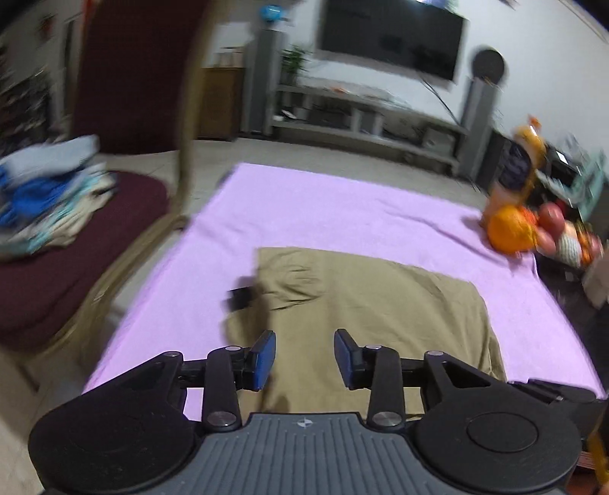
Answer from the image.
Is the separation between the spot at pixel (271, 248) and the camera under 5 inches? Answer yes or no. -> no
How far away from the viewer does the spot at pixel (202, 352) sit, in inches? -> around 9.6 inches
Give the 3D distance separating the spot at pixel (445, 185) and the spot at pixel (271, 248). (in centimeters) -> around 215.5 centimeters
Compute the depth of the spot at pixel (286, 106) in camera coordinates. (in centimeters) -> around 208.4 centimeters
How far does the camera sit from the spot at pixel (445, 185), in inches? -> around 78.9 inches
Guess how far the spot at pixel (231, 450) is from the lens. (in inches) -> around 2.0 inches
